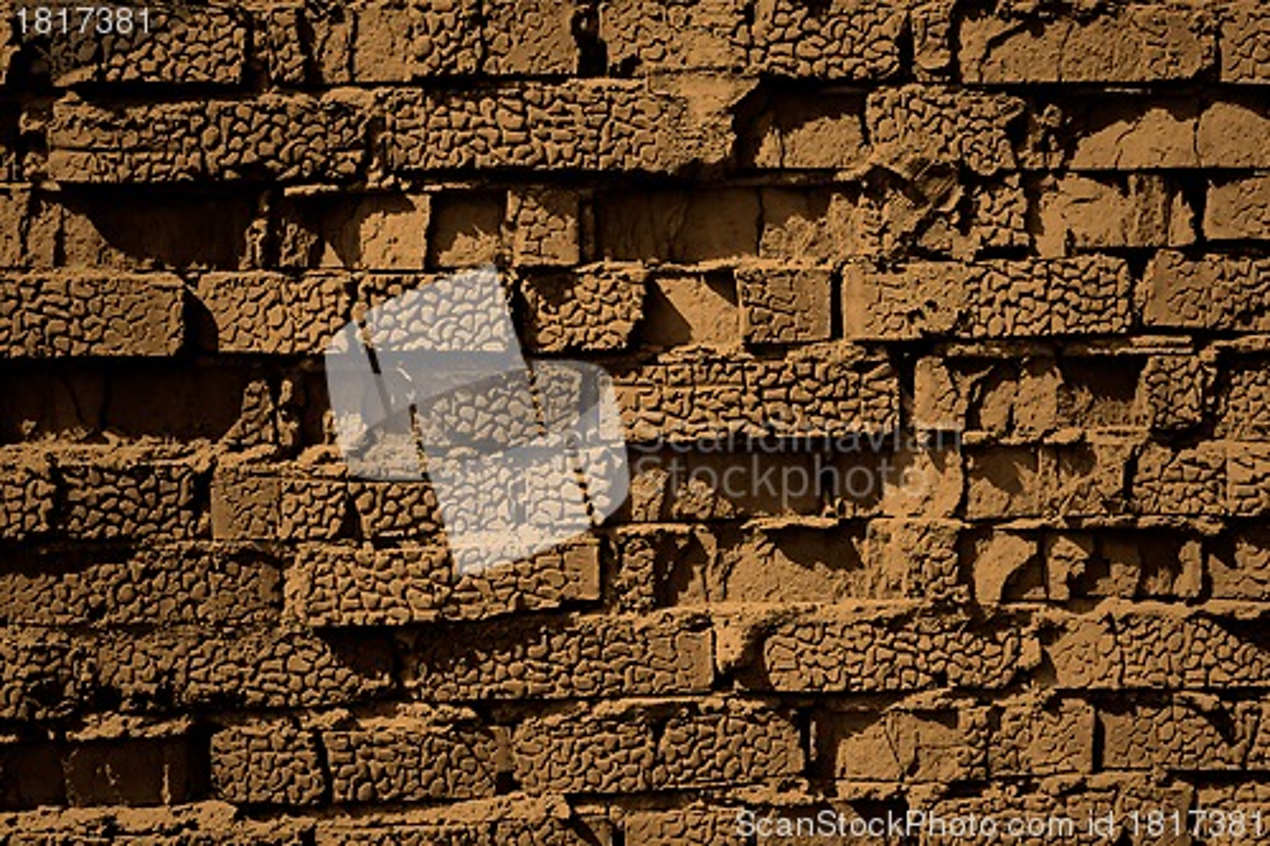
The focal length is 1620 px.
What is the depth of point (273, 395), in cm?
119.8
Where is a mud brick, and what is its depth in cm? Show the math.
Location: (542, 125)
Edge pixels: (387, 128), (730, 133)
Apparent size = √((730 - 387)² + (133 - 128)²) = 343 px
Real size ≈ 25.0 cm
Depth = focal length × real size / apparent size = 1620 × 25.0 / 343 = 118.1 cm
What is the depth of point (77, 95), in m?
1.18
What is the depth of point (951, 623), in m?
1.22
